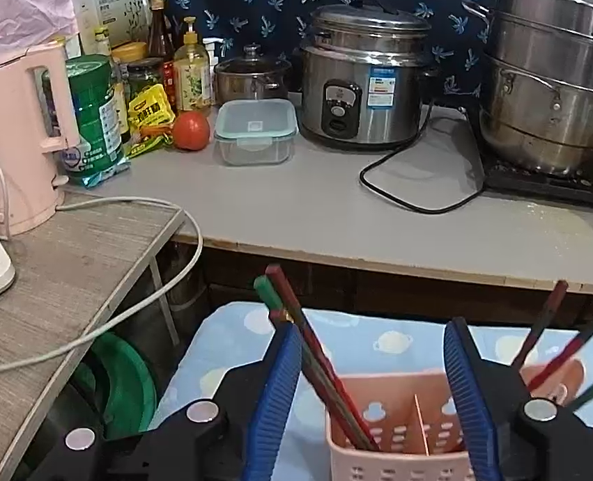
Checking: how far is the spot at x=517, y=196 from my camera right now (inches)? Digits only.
26.6
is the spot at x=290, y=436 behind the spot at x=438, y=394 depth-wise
yes
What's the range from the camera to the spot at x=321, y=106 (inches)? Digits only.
29.9
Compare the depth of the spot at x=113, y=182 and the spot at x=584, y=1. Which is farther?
spot at x=113, y=182
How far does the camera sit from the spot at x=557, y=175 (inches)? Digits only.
25.1
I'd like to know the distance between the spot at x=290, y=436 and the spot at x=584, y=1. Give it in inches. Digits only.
27.4
